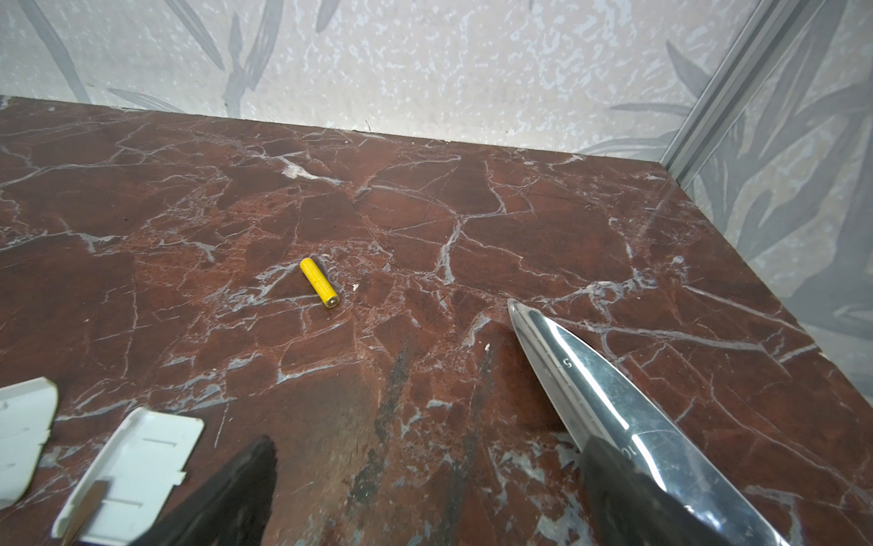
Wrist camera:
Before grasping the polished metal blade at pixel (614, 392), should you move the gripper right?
yes
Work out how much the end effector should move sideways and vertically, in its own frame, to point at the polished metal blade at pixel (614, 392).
right: 4.1 in and down: 1.6 in
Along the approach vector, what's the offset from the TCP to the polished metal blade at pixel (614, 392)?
about 2.3 in
